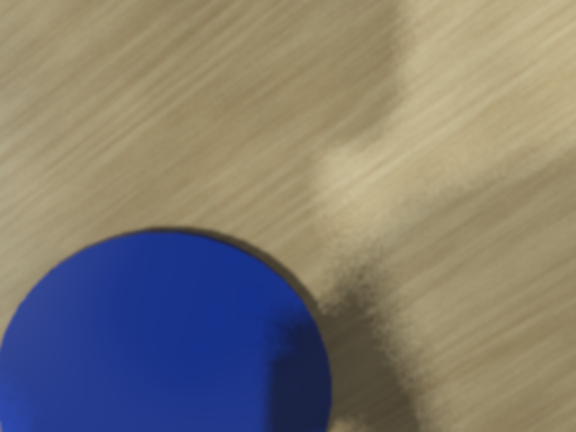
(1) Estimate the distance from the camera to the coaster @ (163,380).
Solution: 0.179 m
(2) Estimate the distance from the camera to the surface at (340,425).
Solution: 0.192 m
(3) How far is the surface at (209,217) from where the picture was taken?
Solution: 0.176 m
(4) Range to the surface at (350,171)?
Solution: 0.178 m
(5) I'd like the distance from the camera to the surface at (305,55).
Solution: 0.171 m
